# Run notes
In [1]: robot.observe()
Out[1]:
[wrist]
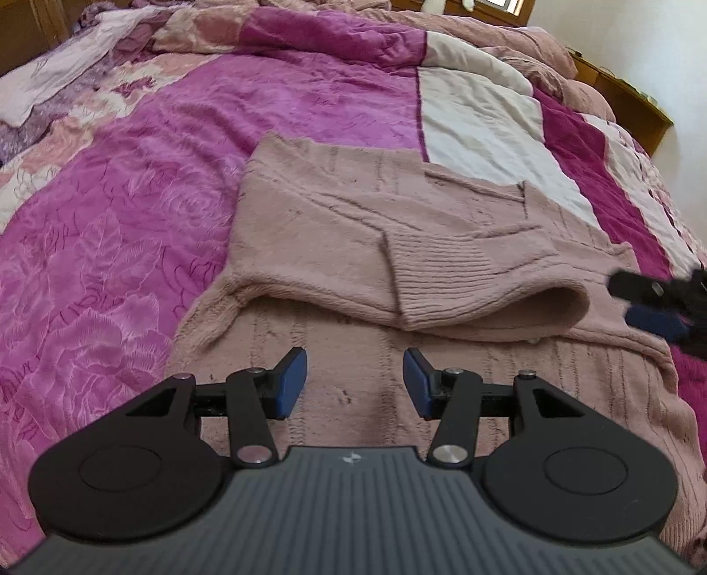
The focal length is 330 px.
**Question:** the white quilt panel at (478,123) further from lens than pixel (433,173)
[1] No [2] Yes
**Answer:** [2]

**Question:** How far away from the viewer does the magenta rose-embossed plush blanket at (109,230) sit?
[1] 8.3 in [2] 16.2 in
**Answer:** [1]

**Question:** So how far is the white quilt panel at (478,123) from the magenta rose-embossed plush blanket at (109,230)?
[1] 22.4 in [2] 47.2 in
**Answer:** [1]

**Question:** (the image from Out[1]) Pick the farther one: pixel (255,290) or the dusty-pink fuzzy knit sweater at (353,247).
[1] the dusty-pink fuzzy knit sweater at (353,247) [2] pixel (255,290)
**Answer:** [1]

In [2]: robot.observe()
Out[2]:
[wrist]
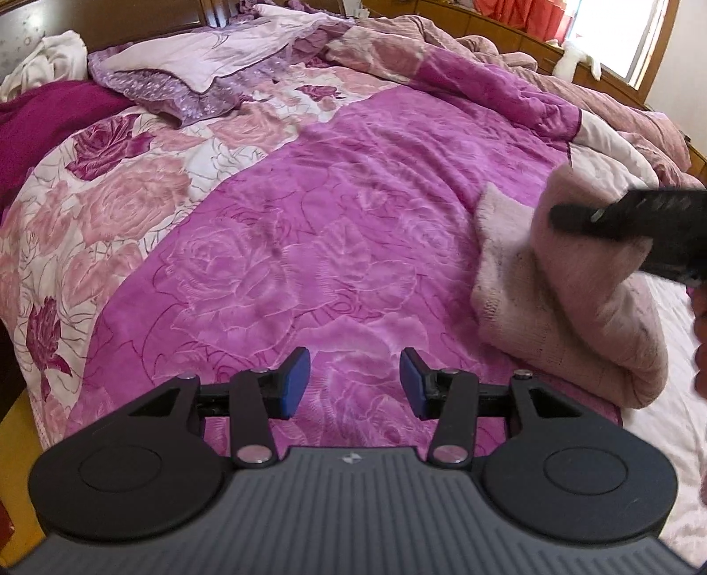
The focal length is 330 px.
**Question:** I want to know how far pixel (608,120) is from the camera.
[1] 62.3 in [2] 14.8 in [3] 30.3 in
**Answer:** [3]

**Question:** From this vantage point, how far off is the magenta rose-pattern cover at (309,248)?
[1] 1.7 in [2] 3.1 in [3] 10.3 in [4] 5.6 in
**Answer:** [3]

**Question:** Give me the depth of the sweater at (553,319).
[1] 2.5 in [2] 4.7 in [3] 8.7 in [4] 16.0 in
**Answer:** [3]

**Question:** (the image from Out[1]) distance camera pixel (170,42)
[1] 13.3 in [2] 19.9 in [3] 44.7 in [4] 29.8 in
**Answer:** [2]

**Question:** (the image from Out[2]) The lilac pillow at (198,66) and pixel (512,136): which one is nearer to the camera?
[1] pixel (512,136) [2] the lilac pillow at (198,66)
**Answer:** [2]

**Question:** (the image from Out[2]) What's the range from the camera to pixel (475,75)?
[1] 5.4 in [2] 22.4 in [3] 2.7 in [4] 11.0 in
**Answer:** [2]

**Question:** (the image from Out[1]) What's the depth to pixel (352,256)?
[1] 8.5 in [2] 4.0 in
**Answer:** [1]

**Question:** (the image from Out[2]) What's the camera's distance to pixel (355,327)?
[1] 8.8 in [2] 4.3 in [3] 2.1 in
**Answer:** [1]

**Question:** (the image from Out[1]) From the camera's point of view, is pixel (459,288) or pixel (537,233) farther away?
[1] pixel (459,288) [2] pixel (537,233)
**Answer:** [2]

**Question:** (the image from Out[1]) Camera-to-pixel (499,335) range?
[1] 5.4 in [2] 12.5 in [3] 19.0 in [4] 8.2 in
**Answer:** [4]

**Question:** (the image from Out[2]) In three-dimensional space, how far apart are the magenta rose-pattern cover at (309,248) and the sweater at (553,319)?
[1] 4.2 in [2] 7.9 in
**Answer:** [2]

